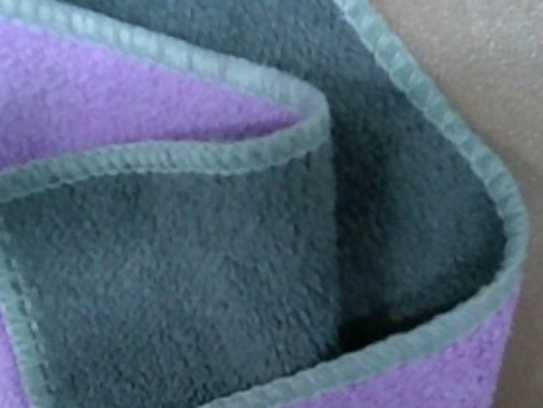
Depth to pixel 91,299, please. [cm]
Roughly 14 centimetres
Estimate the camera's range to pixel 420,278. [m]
Roughly 0.13 metres
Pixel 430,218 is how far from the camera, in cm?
Roughly 13 centimetres
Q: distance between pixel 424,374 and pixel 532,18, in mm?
Roughly 64 millimetres
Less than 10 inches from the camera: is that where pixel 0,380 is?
Yes
